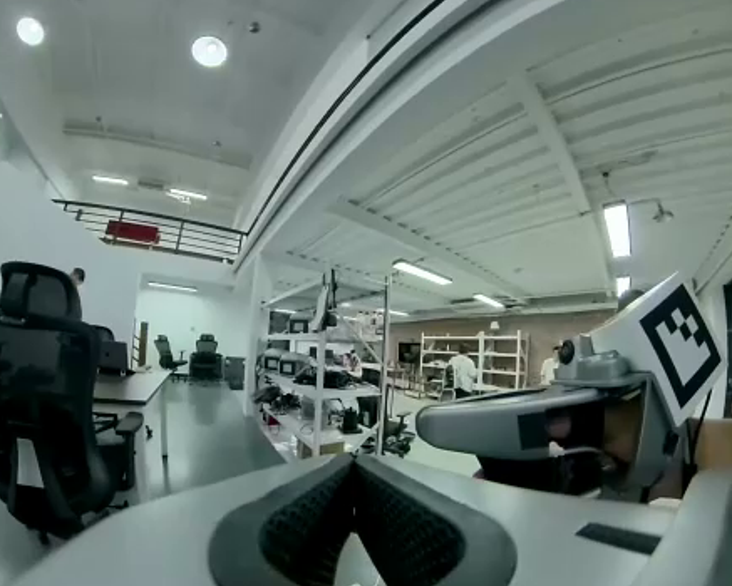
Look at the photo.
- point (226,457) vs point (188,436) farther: point (188,436)
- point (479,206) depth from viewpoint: 2.62 metres
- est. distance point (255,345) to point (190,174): 7.02 metres
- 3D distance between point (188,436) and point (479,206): 4.04 metres
